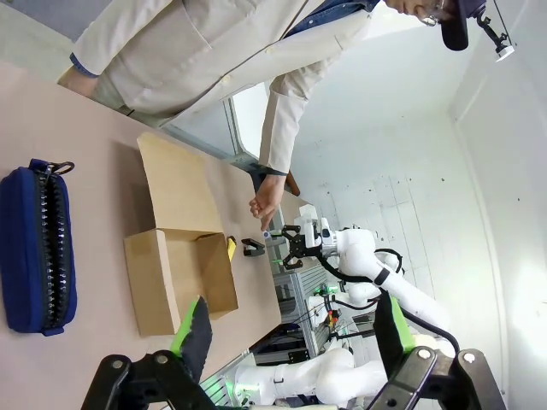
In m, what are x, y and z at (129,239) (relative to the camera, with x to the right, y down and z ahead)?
(-0.261, 0.054, 0.518)

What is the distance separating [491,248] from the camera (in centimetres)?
278.9

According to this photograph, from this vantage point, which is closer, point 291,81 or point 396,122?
point 291,81

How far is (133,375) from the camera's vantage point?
3.81 inches

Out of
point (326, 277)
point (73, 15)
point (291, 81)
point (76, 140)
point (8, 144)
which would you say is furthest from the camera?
point (326, 277)

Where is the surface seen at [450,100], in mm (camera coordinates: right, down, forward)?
(1847, -1143, 2734)

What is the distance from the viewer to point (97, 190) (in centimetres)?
48.9

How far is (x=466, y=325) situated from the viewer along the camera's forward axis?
2.86 metres

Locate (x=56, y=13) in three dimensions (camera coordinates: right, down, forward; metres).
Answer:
(-1.333, -1.206, 1.276)

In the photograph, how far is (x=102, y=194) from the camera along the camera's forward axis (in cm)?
50.0

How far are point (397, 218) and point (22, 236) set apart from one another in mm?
3333

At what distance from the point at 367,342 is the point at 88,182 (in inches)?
130.60

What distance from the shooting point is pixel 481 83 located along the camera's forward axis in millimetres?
2028

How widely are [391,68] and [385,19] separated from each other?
0.61 metres

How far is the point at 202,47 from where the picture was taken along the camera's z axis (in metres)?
0.55

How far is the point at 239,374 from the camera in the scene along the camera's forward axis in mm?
965

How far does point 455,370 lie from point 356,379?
87.1 centimetres

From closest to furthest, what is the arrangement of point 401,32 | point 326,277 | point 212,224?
1. point 212,224
2. point 401,32
3. point 326,277

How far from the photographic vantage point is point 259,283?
102.8 cm

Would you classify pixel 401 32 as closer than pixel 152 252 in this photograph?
No

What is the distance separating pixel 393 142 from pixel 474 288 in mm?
1879

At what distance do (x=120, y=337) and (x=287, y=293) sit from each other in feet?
6.26

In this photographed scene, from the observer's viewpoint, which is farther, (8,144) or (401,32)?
(401,32)
